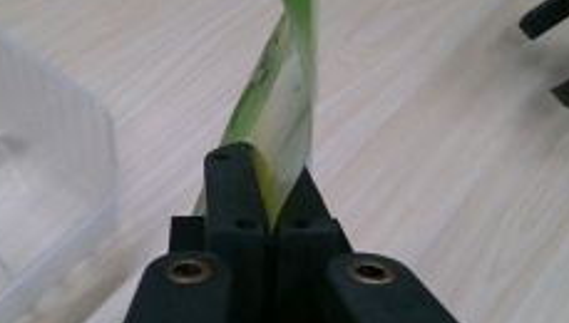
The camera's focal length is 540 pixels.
Depth estimate for the surface at column 490, row 229, please. Answer in a sentence.
That's 0.391 meters.

Can you tell how far the surface at column 383, row 247 is from the camera? Tell me briefly.
Estimated at 0.367 meters.

depth from camera for the surface at column 50, row 204
Answer in a sentence.
The camera is 0.347 meters from the surface at column 50, row 204.

